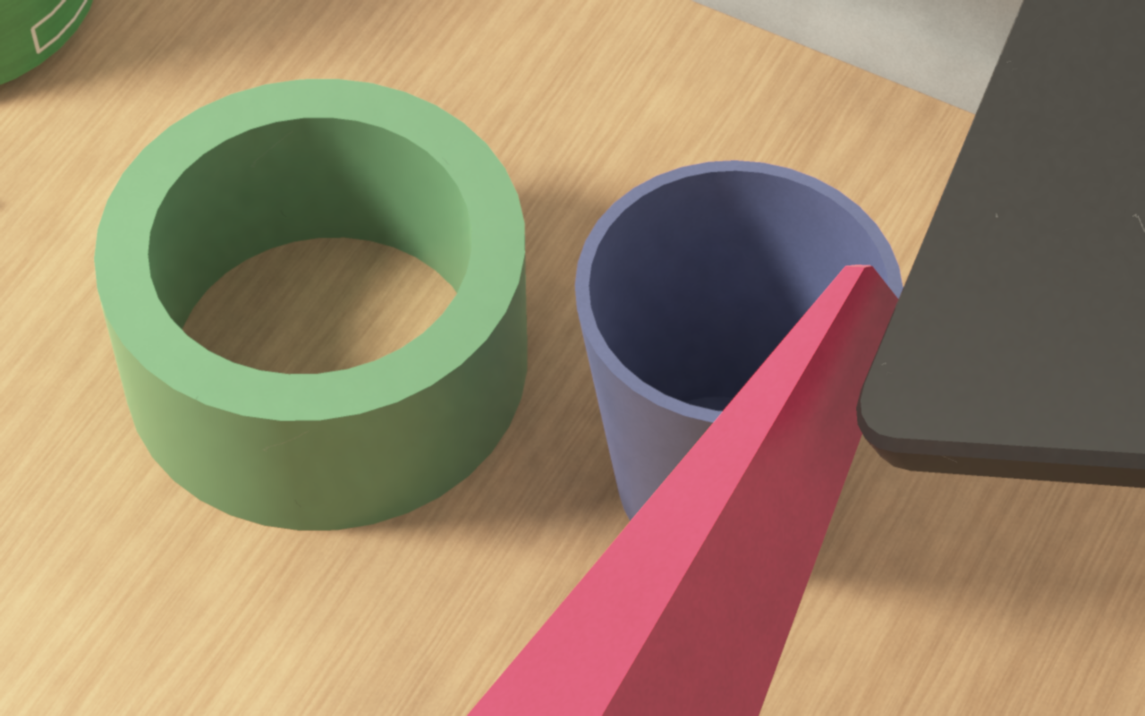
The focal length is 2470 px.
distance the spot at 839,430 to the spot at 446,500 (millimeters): 238
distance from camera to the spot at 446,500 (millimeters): 595
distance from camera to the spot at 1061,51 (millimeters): 378
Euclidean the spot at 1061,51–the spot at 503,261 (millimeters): 219
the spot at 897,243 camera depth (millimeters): 640
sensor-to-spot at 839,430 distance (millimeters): 369
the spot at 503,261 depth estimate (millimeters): 576
